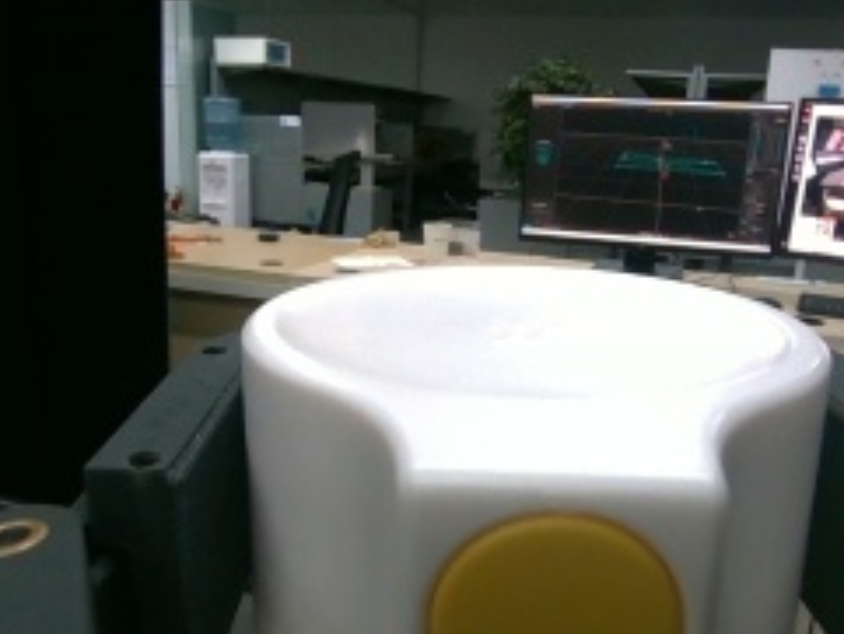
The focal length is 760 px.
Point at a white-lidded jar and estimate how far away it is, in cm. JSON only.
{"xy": [541, 432], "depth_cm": 6.1}
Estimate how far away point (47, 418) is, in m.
1.271
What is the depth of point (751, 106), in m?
1.671
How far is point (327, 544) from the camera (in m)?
0.068
